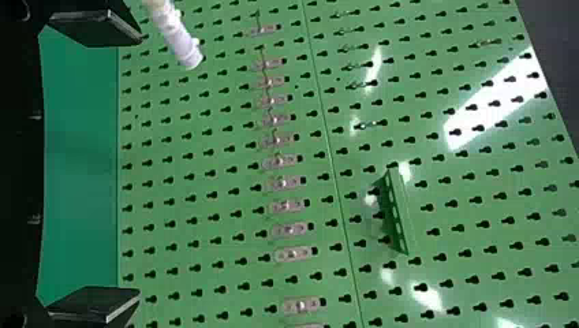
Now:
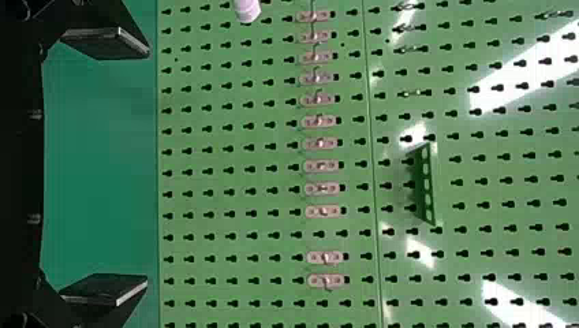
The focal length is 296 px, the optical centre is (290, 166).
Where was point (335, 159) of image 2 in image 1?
[300, 197]
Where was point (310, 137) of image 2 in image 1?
[273, 178]
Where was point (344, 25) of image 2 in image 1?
[296, 69]
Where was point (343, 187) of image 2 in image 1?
[311, 226]
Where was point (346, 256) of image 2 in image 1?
[323, 301]
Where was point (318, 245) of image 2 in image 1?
[292, 292]
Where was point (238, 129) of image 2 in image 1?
[200, 177]
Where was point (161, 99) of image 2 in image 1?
[121, 155]
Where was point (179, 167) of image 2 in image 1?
[140, 223]
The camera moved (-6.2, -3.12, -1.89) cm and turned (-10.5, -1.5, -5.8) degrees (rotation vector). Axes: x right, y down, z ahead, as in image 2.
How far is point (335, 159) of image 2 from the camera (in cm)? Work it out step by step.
In image 1: (300, 197)
Lens distortion: small
With the camera's turn undone = (300, 197) rotated by (10.5, 1.5, 5.8) degrees = (307, 144)
Shift in x = 307 - 335 = -28 px
Pixels from centre = 307 - 290 = 17 px
Depth = (focal length * move right - pixels from centre * move ahead) / shift = (296 * (-6.2) - 17 * (-1.89)) / (-28) = (-1835.2 - (-32.13)) / (-28) = -1803.07 / (-28) = 64.4 cm
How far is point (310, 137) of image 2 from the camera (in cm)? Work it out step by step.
In image 1: (273, 178)
Lens distortion: small
With the camera's turn undone = (273, 178) rotated by (10.5, 1.5, 5.8) degrees = (282, 122)
Shift in x = 282 - 310 = -28 px
Pixels from centre = 282 - 290 = -8 px
Depth = (focal length * move right - pixels from centre * move ahead) / shift = (296 * (-6.2) - (-8) * (-1.89)) / (-28) = (-1835.2 - 15.12) / (-28) = -1850.32 / (-28) = 66.1 cm
